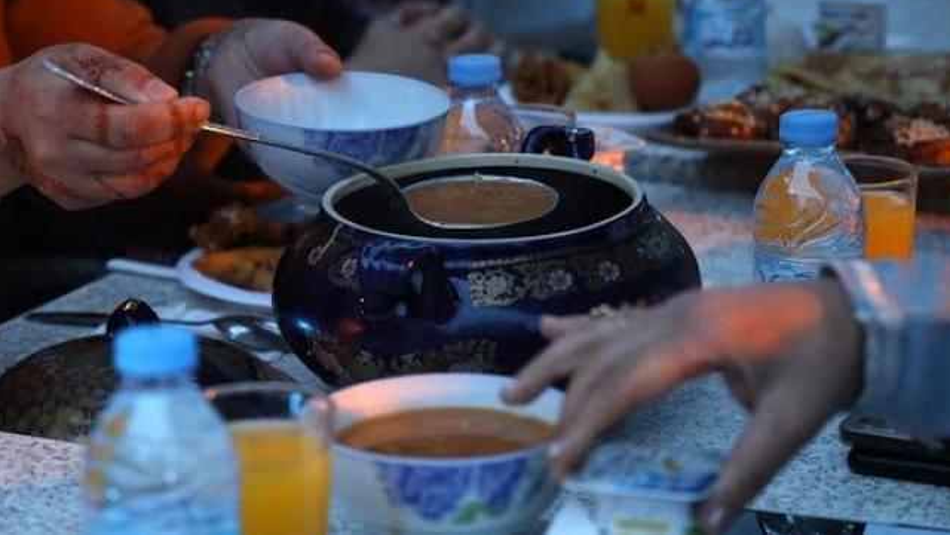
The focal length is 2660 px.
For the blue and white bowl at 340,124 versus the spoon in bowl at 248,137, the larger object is the spoon in bowl.
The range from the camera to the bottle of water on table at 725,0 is 240cm.
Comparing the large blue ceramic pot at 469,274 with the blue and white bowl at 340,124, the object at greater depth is the blue and white bowl.
